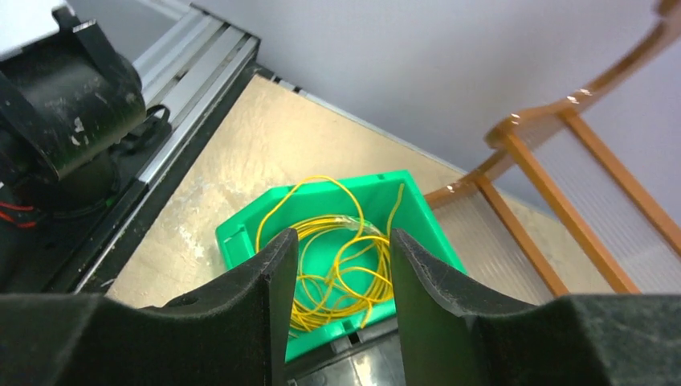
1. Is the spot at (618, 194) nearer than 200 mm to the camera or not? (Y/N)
N
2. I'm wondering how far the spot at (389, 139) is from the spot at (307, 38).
17 cm
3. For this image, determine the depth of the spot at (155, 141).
33 cm
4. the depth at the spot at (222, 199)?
34 cm
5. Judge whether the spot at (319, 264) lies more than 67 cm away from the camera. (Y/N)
N
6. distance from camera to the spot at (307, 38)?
46 cm
